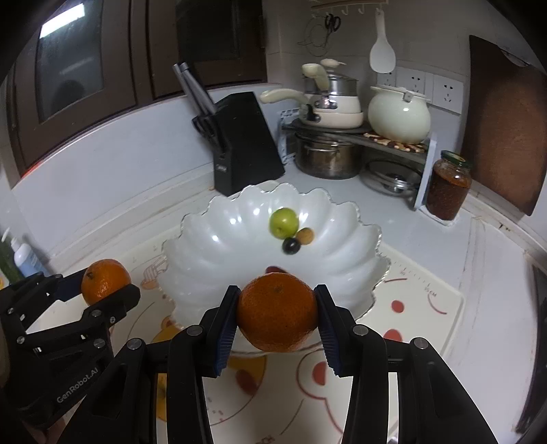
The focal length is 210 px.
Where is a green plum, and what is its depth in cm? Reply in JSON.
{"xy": [283, 221], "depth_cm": 31.9}
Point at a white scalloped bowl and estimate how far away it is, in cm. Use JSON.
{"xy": [226, 245], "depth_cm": 33.5}
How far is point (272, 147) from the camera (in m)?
0.47
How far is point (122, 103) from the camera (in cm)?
32.4
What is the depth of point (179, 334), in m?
0.07
